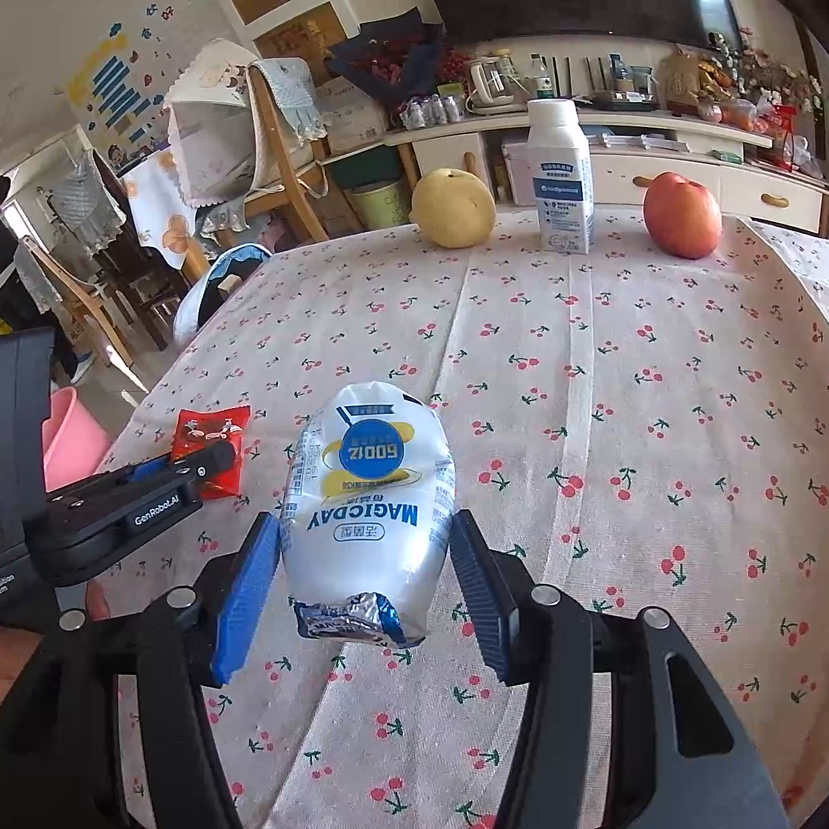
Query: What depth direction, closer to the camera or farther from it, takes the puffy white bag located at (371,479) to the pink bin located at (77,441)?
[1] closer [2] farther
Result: [2]
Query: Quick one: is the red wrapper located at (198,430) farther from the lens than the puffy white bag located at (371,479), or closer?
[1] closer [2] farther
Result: [2]
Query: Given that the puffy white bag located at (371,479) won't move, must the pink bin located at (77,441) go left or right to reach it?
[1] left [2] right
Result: [2]
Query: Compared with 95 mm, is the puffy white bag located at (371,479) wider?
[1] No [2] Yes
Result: [1]
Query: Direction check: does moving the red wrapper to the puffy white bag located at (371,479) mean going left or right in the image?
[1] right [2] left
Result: [1]
